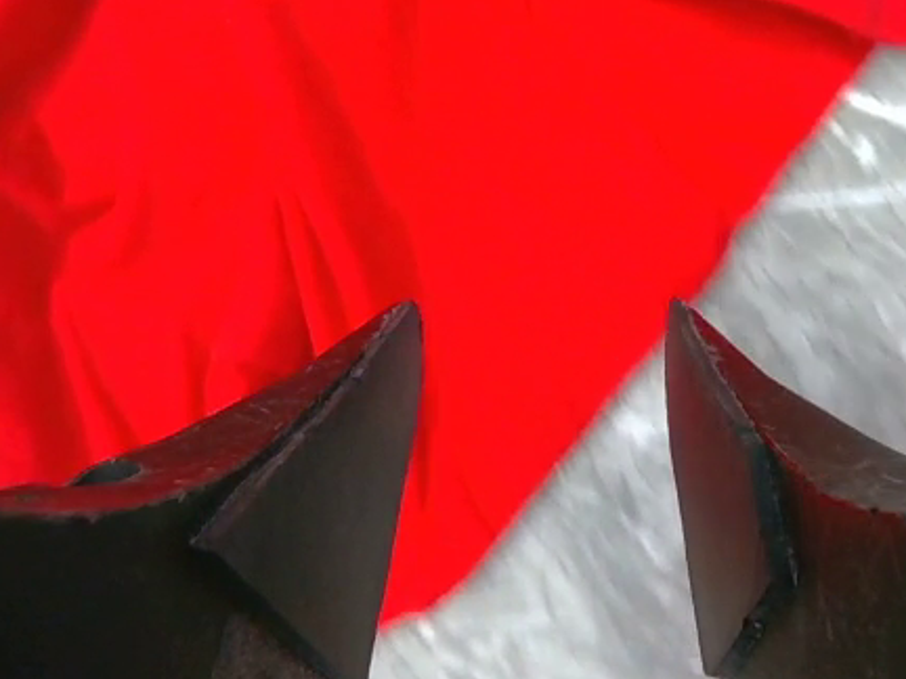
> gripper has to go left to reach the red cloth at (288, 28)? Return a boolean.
True
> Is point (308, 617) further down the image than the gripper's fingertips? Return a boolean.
True.
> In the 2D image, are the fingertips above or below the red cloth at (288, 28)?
The fingertips appear below the red cloth at (288, 28) in the 2D image.
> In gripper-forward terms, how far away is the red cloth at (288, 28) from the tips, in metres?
0.102 metres from the fingertips.
